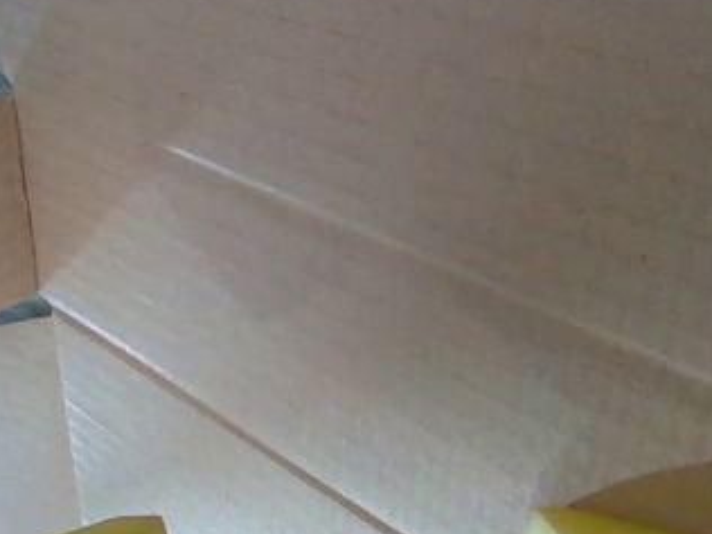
the depth at the spot at 388,19? (in centimetres) Just the number.

8.4

the depth at the spot at 433,523? (in centimetres) Just the number.

10.8

the depth at the spot at 86,55? (in centimetres) Just the number.

11.9

